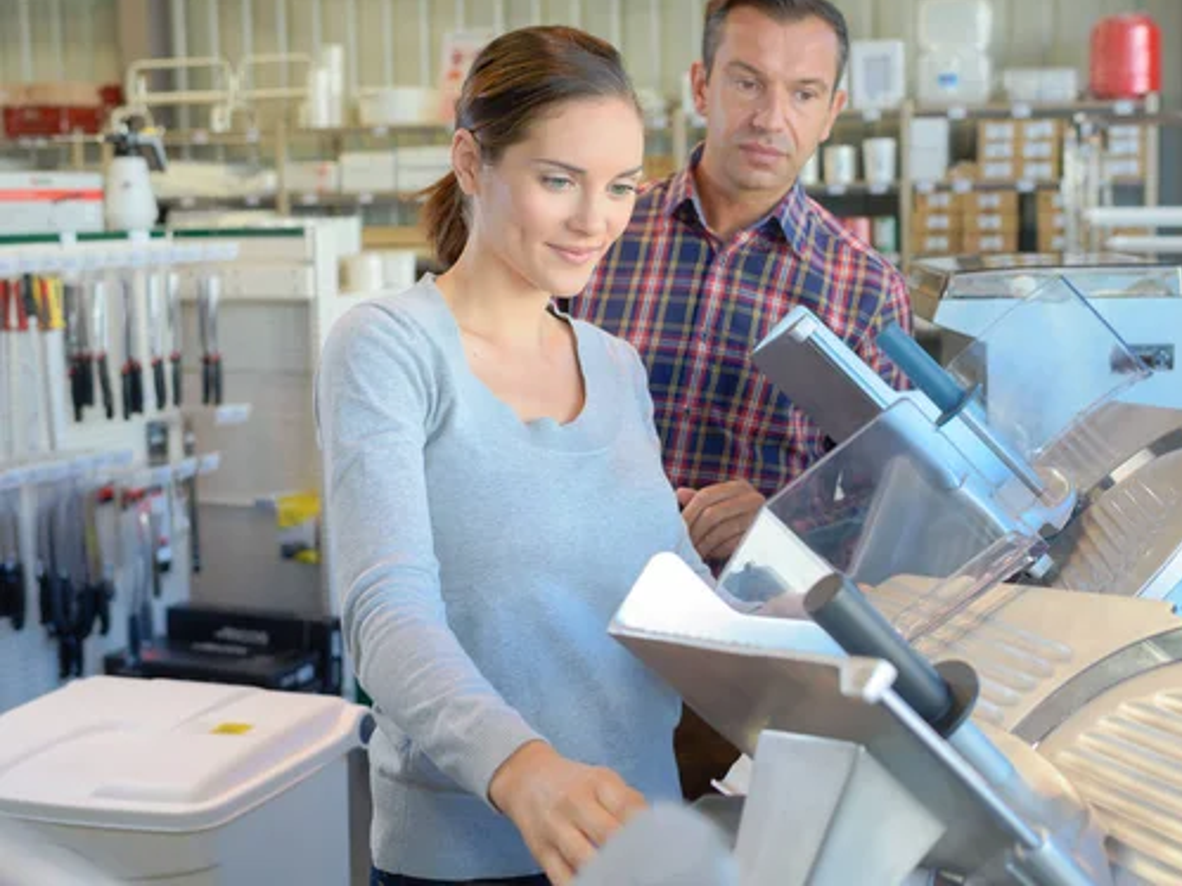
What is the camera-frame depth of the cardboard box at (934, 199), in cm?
744.1
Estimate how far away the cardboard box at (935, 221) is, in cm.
742.6
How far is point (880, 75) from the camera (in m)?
7.652
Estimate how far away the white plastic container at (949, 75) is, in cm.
758.6
